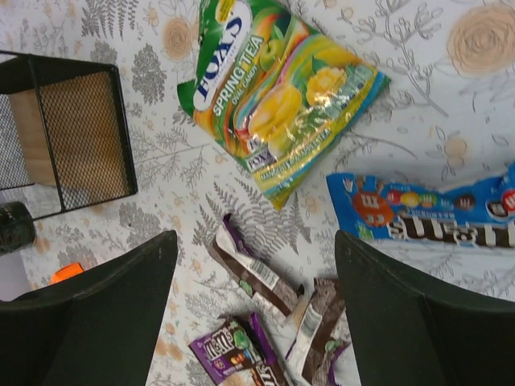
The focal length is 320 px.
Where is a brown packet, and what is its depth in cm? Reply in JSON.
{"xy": [276, 297], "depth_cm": 30.5}
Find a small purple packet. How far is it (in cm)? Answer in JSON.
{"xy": [226, 351], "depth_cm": 35.5}
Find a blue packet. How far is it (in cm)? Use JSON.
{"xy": [472, 215], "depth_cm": 18.2}
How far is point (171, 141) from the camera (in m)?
0.36
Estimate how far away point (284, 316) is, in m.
0.31
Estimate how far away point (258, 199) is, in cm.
31.0
